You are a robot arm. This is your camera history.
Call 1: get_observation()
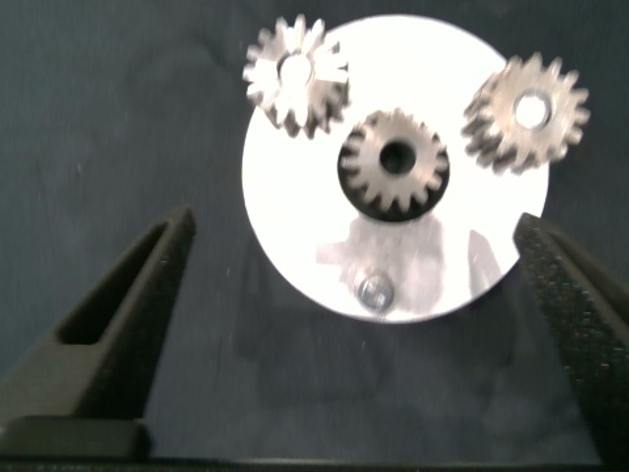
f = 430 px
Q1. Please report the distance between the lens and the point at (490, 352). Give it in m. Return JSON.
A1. {"estimate_m": 0.196}

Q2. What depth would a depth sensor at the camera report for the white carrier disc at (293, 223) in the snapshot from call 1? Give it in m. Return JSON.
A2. {"estimate_m": 0.194}

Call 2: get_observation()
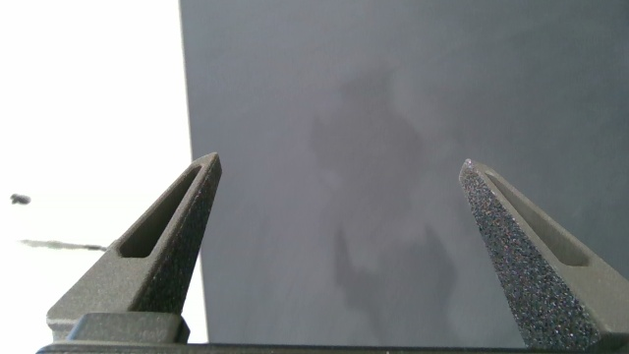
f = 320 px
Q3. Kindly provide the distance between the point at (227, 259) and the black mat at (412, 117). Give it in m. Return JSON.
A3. {"estimate_m": 0.291}

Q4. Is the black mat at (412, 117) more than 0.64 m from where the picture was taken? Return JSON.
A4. {"estimate": false}

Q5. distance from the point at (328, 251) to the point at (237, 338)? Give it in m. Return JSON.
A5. {"estimate_m": 0.159}

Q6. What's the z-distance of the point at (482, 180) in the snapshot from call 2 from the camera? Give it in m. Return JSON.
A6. {"estimate_m": 0.110}

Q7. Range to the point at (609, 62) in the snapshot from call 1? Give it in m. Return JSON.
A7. {"estimate_m": 0.194}

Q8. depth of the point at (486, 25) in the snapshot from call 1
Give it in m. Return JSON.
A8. {"estimate_m": 0.197}

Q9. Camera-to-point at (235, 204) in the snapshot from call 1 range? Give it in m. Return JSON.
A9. {"estimate_m": 0.204}

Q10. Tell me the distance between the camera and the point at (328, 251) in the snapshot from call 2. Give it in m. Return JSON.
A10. {"estimate_m": 0.379}

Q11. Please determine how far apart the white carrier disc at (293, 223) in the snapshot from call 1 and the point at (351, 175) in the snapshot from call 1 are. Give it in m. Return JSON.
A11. {"estimate_m": 0.034}

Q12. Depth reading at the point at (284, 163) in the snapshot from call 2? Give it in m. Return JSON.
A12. {"estimate_m": 0.411}

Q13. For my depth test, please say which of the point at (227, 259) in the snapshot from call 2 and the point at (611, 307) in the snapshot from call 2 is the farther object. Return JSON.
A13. {"estimate": "point at (227, 259) in the snapshot from call 2"}

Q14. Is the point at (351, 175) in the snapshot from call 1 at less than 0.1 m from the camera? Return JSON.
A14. {"estimate": false}

